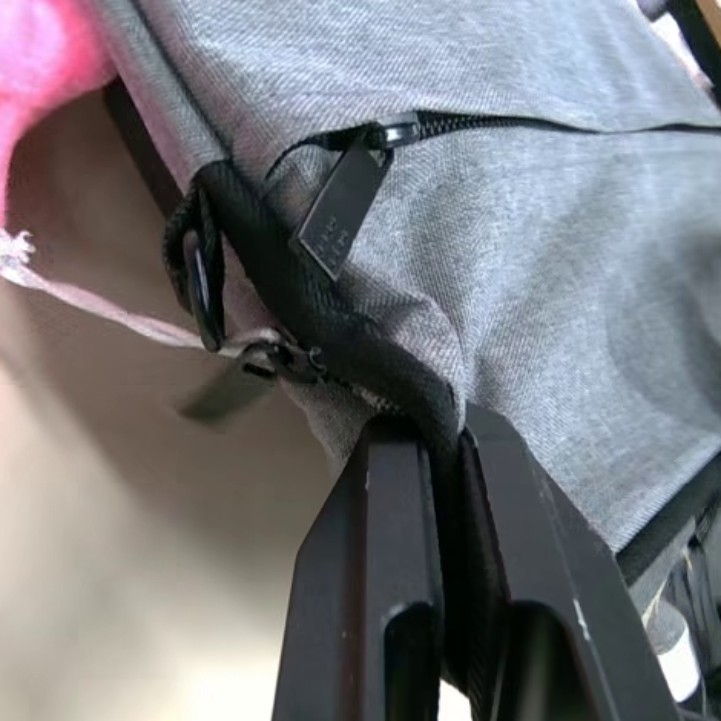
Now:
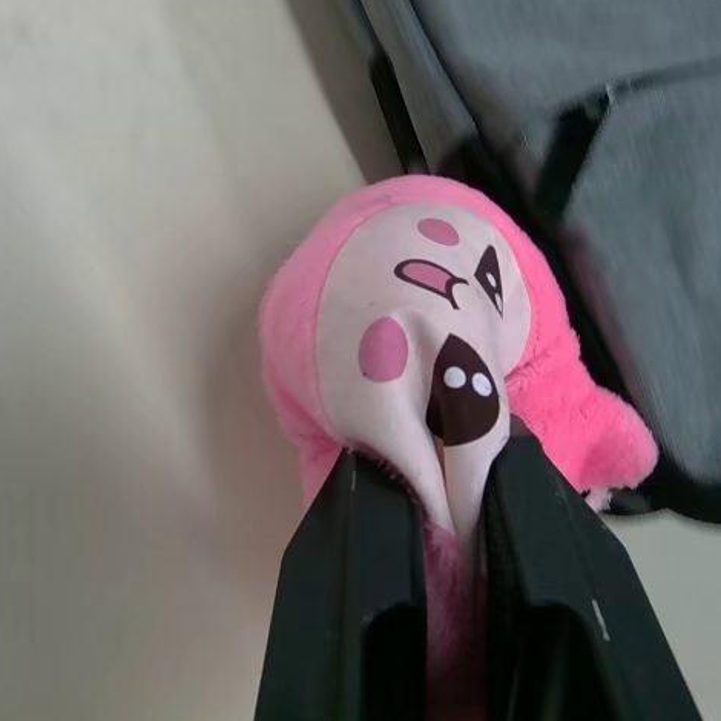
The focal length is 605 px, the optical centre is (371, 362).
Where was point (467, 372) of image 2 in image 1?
moved
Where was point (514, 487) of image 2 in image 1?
on the gripper
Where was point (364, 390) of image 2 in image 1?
moved
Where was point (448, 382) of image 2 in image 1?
moved
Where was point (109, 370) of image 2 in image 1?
out of view
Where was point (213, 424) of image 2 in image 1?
out of view
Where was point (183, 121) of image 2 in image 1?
out of view
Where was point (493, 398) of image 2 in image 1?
moved
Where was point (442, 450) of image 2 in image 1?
moved
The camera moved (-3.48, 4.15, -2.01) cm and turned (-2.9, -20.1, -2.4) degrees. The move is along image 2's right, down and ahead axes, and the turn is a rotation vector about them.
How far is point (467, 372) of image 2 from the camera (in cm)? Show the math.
Match in image 1: it moved, so can't triangulate
Estimated depth ≈ 7.3 cm
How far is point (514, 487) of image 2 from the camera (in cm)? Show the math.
Match in image 1: it moves with the camera, so can't triangulate
Estimated depth ≈ 6.7 cm
